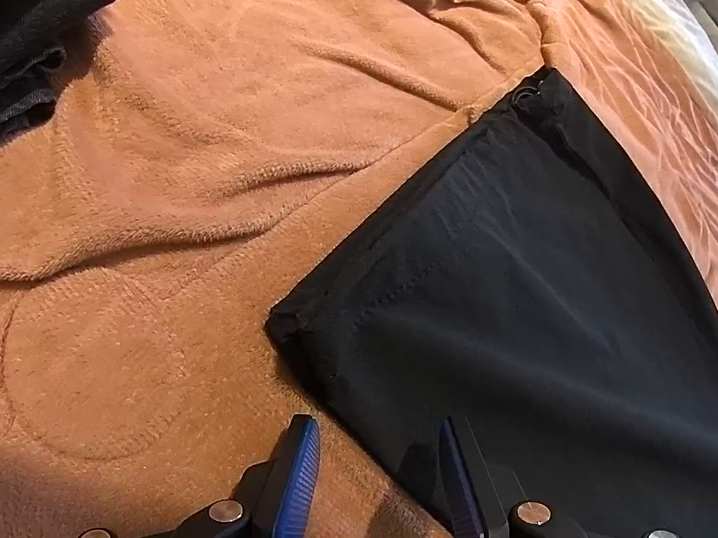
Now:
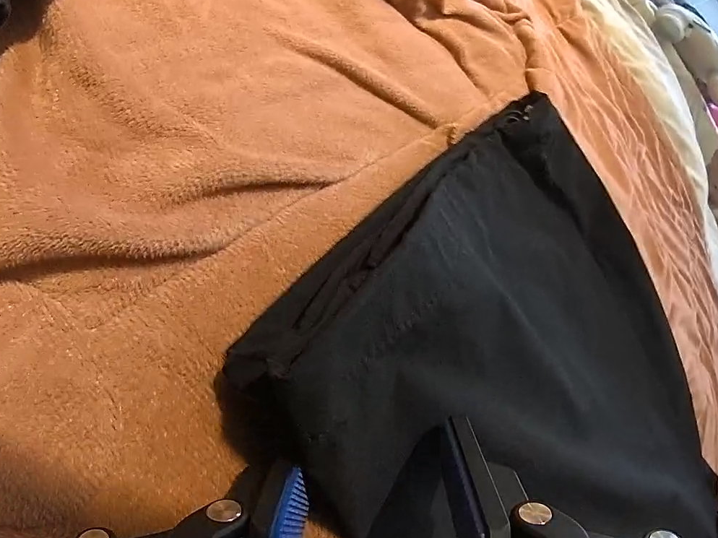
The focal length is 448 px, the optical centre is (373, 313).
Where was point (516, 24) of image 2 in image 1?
[529, 3]
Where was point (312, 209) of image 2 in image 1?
[343, 192]
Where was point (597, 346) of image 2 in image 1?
[625, 301]
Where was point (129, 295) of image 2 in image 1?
[193, 271]
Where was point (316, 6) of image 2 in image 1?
[332, 12]
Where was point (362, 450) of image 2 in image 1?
[394, 390]
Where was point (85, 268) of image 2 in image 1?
[156, 252]
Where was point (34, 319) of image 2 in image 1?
[117, 295]
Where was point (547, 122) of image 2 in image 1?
[559, 94]
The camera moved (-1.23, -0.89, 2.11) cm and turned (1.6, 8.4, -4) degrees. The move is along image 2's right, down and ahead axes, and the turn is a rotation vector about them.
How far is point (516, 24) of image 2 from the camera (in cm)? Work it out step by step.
In image 1: (529, 3)
Lens distortion: too large to triangulate
Estimated depth ≈ 28.1 cm
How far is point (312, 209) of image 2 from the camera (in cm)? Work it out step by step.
In image 1: (343, 192)
Lens distortion: small
Corrected for the turn = (343, 192) rotated by (-1.6, -8.4, 4) degrees = (285, 199)
Parallax in x = 285 - 312 = -27 px
Pixels from centre = 285 - 373 = -88 px
Depth = (focal length · move right - pixels from centre · move ahead) / parallax = (448 · (-1.23) - (-88) · 2.11) / (-27) = (-551.04 - (-185.68)) / (-27) = -365.36 / (-27) = 13.5 cm
